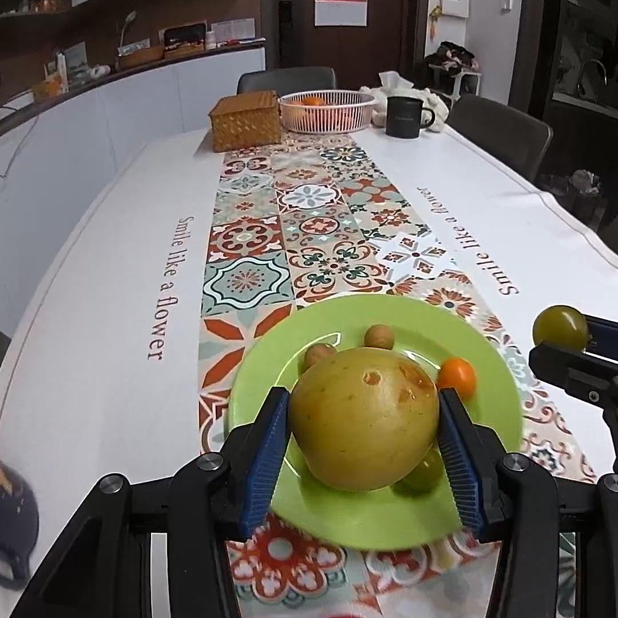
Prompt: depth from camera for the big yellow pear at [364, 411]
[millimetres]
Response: 93 millimetres

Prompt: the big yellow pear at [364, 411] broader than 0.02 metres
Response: yes

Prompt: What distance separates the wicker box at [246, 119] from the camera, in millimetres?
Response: 662 millimetres

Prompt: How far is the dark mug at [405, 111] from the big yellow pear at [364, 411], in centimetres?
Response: 80.0 centimetres

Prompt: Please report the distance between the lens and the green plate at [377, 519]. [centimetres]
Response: 18.7 centimetres

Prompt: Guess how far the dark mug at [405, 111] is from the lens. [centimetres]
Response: 72.5 centimetres

